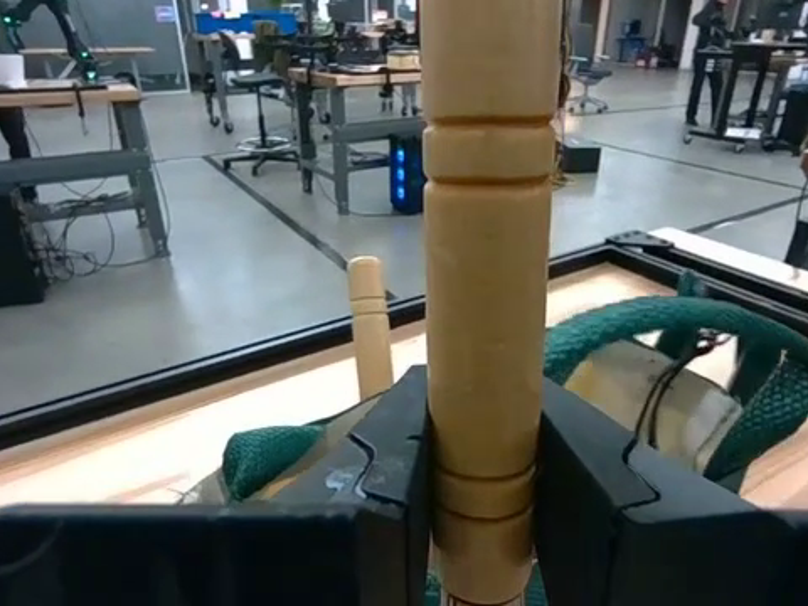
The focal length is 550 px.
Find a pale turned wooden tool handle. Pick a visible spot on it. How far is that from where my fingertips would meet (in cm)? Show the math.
Where the fingertips would meet: at (471, 403), depth ≈ 11.0 cm
Pale turned wooden tool handle: at (490, 76), depth ≈ 6.8 cm
Ahead = object depth - fingertip depth = 6.8 - 11.0 = -4.2 cm
Right of the fingertips ≈ -0.1 cm
Down from the fingertips ≈ -4.8 cm
Straight-line distance = √(ahead² + right² + down²) = √((-4.2)² + (-0.1)² + (-4.8)²) = 6.4 cm
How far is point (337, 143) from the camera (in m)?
3.448
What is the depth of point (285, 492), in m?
0.062
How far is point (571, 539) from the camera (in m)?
0.077
